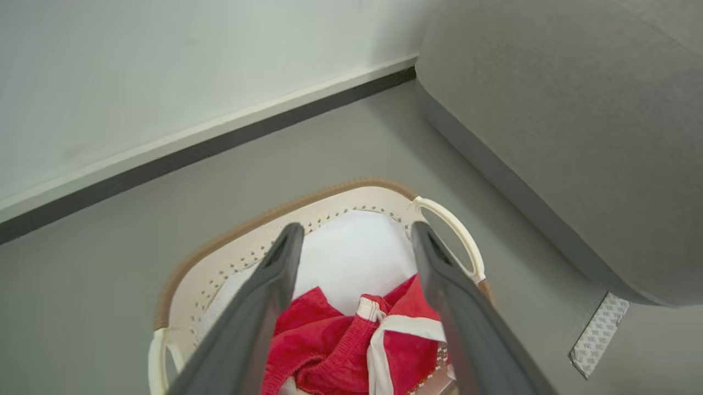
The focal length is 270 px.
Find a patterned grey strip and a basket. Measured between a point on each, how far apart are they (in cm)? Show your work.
Patterned grey strip: at (598, 335), depth ≈ 42.6 cm
Basket: at (230, 252), depth ≈ 28.6 cm
Gap across the image ≈ 56.4 cm
Depth gap = 42.6 - 28.6 = 14.0 cm
Straight-line distance = sqrt(gap across the image^2 + depth gap^2) = sqrt(56.4^2 + 14.0^2) = 58.1 cm
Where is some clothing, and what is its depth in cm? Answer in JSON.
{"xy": [335, 345], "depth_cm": 27.1}
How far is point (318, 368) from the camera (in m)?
0.255
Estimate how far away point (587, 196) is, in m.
0.349
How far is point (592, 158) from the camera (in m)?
0.325
